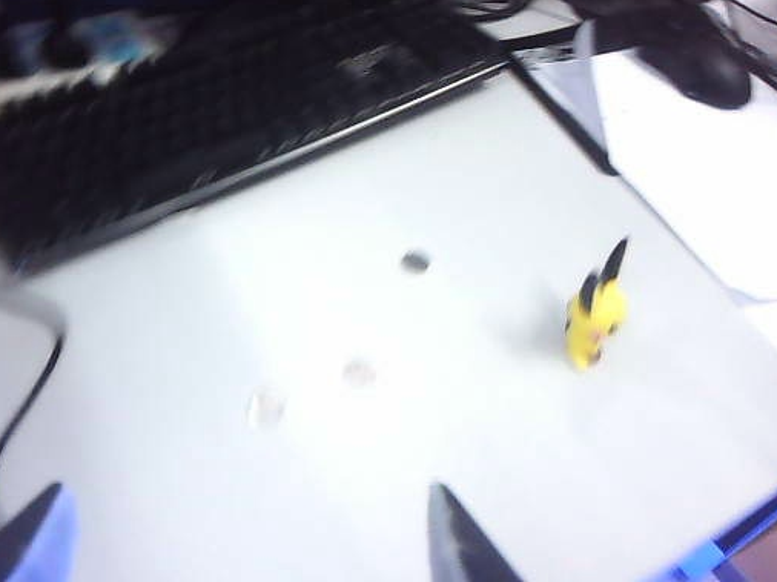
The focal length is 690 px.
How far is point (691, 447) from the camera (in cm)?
38.1
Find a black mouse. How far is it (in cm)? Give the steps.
Pixel: (699, 66)
Opposite edges: (672, 42), (745, 102)
Apparent span = sqrt((745 - 672)**2 + (102 - 42)**2) = 94 px
Actual span ~ 8.4 cm
Distance = focal length * actual span / apparent span = 690 * 8.4 / 94 = 61.7 cm
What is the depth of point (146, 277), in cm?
43.7
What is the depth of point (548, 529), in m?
0.342
